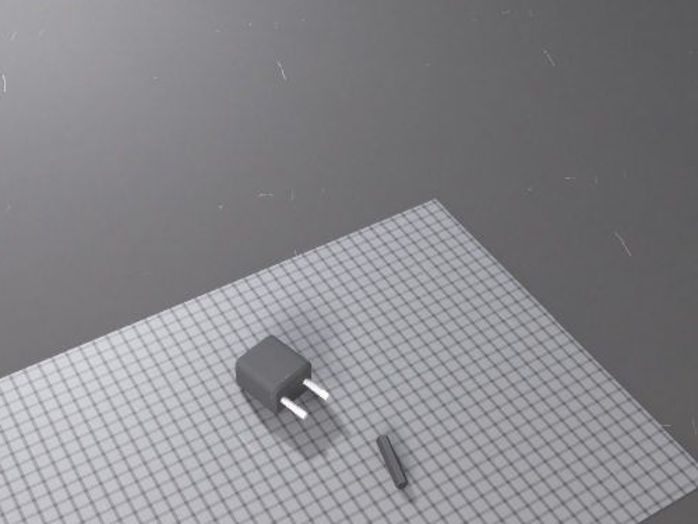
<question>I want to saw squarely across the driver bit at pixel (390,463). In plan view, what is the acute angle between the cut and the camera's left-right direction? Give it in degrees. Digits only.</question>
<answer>20</answer>
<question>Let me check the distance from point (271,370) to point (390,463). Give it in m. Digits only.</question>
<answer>0.09</answer>
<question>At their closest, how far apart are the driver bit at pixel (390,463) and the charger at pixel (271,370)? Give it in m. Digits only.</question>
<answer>0.04</answer>
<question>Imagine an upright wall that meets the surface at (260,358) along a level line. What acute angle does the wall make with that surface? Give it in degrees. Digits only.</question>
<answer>90</answer>
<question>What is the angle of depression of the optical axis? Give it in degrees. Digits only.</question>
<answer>45</answer>
